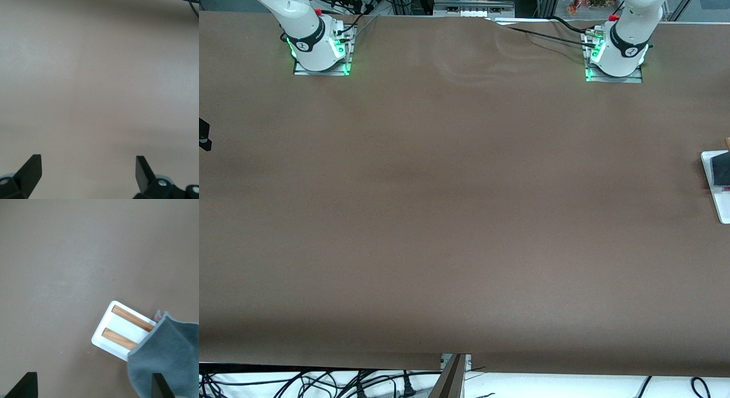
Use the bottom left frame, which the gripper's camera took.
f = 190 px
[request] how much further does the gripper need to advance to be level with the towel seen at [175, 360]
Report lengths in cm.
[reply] 12.3 centimetres
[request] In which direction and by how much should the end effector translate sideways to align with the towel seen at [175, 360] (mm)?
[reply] 112 millimetres to the right
